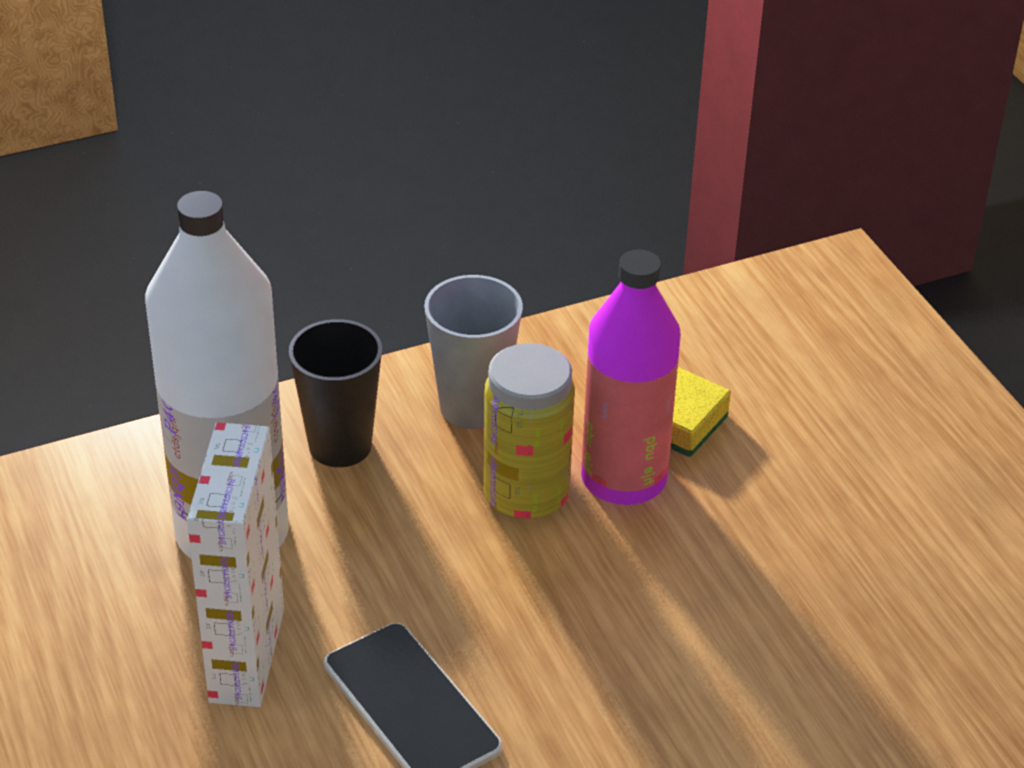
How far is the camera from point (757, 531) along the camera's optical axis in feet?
5.407

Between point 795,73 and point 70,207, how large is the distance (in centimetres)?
124.1

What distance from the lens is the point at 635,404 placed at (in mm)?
1596

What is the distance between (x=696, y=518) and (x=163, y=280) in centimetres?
46.6

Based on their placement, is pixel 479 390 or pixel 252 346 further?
pixel 479 390

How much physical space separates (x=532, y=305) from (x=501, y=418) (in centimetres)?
173.6

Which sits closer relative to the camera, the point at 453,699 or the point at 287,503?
the point at 453,699

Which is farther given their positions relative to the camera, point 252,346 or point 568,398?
point 568,398

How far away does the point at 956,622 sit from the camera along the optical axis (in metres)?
1.581

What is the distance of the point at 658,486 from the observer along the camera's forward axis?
1.670 metres

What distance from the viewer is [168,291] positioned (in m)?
1.455

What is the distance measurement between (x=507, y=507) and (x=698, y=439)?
17.4 centimetres

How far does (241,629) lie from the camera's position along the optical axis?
1.454 meters

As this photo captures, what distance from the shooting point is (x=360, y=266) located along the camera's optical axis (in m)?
3.380

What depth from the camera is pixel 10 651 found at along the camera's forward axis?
60.76 inches

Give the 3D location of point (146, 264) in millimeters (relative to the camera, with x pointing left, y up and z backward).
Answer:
(581, 190, -3373)

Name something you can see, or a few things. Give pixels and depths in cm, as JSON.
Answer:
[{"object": "cup", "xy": [341, 399], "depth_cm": 163.3}, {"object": "phone", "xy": [411, 701], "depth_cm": 150.5}]

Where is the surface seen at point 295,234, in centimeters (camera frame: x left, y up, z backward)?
(35.1, 24.2, -343.8)
